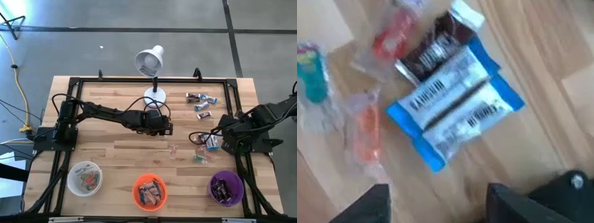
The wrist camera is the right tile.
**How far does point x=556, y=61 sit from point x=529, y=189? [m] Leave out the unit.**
0.111

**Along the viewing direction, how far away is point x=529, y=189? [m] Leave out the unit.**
0.321

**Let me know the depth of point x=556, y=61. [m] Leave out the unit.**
0.316

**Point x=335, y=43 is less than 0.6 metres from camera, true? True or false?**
True

